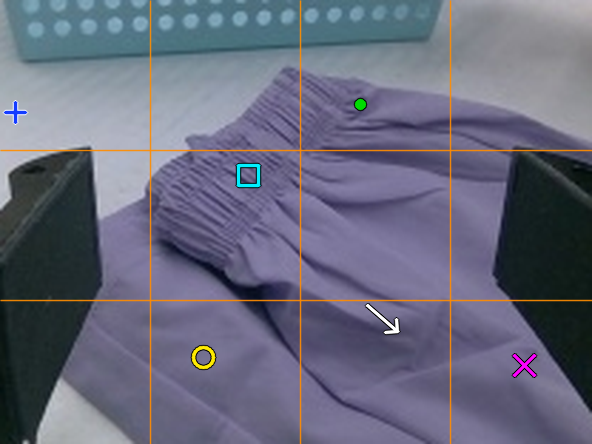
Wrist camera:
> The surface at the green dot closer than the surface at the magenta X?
No.
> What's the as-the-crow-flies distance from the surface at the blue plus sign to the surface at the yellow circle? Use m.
0.200 m.
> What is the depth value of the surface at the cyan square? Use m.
0.252 m.
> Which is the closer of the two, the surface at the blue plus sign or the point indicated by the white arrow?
The point indicated by the white arrow.
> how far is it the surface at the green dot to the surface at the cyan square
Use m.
0.080 m.
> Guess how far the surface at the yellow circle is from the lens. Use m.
0.199 m.
